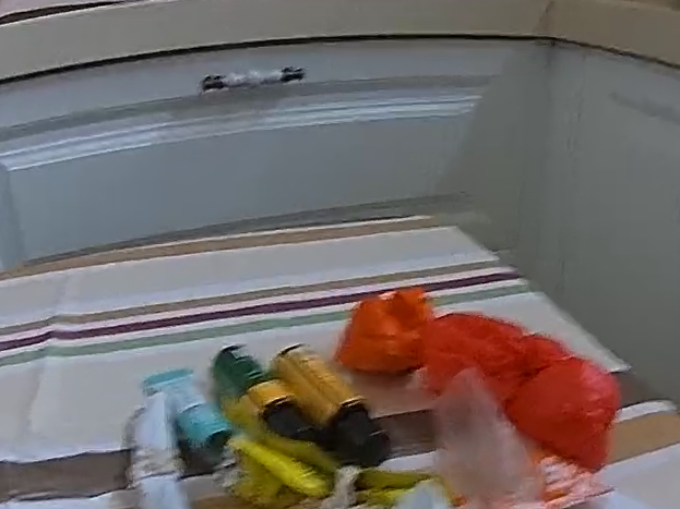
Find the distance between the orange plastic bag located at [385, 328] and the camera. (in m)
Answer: I'd say 0.303 m.
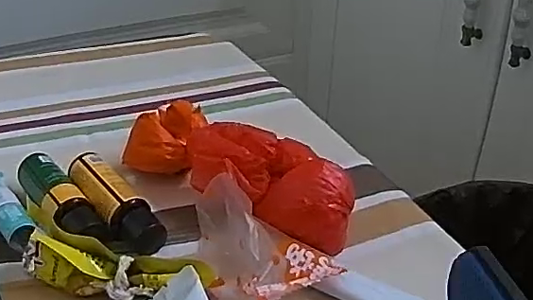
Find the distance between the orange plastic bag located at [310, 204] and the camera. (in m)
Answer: I'd say 0.254 m.
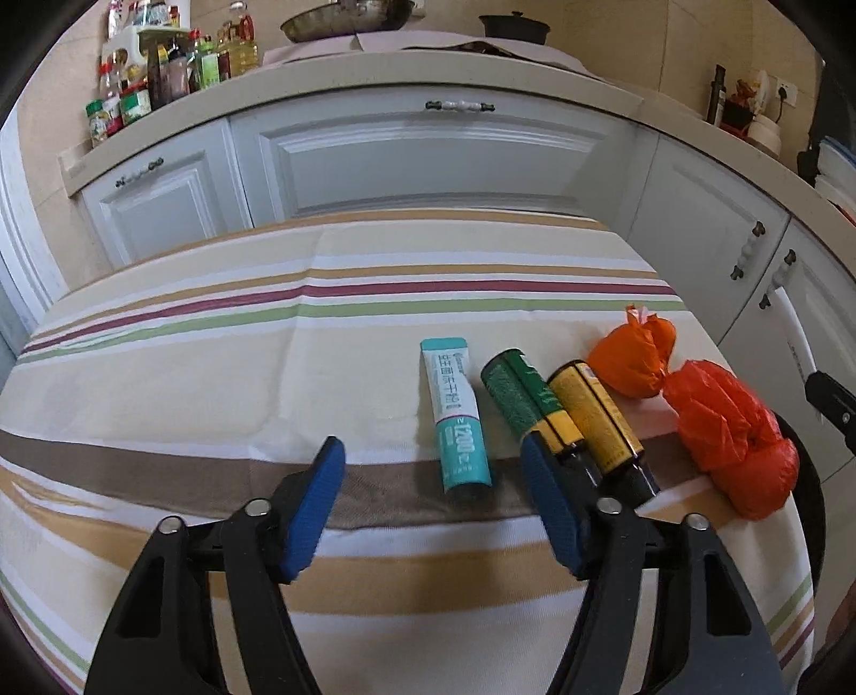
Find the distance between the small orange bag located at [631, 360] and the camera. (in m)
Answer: I'd say 0.133 m.
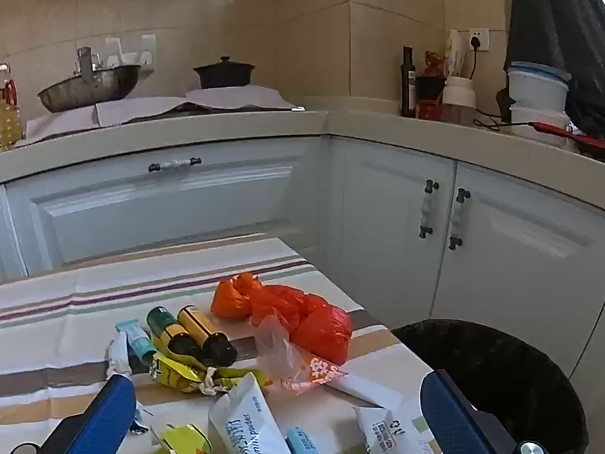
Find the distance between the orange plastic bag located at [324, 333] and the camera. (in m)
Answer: I'd say 0.253 m.
